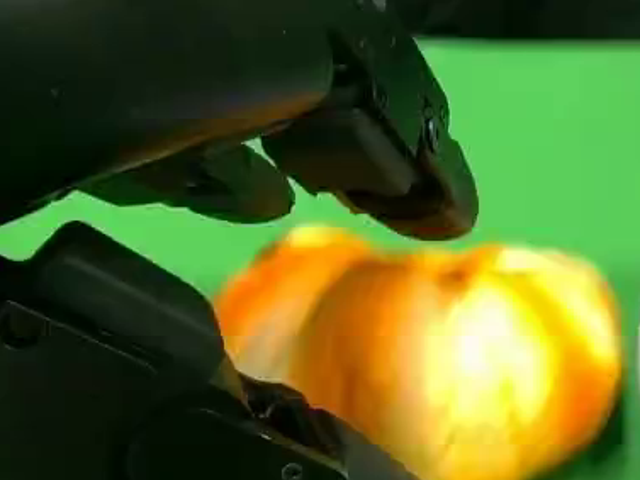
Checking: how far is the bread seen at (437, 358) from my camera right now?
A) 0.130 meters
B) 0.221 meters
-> A)
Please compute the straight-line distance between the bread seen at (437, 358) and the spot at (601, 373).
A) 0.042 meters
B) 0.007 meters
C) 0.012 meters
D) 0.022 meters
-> A)
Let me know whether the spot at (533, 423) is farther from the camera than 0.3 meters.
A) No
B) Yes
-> A)
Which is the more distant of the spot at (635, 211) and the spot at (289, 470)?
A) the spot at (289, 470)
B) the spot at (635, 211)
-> B)
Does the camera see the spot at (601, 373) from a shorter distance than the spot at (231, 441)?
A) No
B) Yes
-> A)
